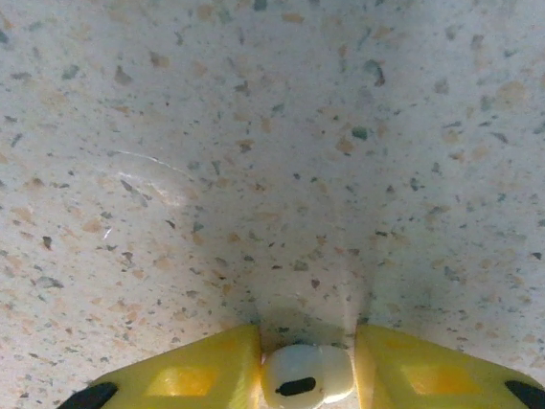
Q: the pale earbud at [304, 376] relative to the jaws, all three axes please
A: left 1 mm; down 1 mm; back 9 mm
